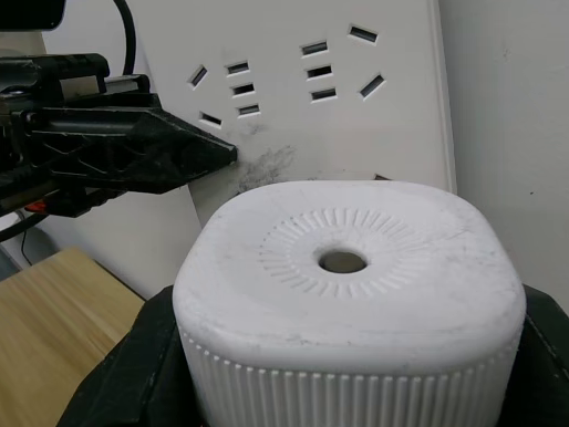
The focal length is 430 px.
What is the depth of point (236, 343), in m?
0.059
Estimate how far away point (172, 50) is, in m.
0.136
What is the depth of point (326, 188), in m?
0.098
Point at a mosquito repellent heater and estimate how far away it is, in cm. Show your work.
Position in the image: (349, 330)
Edges: (183, 343), (518, 343)
Span in the image = 518 - 183 = 335 px
Actual span ~ 5.0 cm
Distance from the camera = focal length * actual span / span in the image = 430 * 5.0 / 335 = 6.4 cm
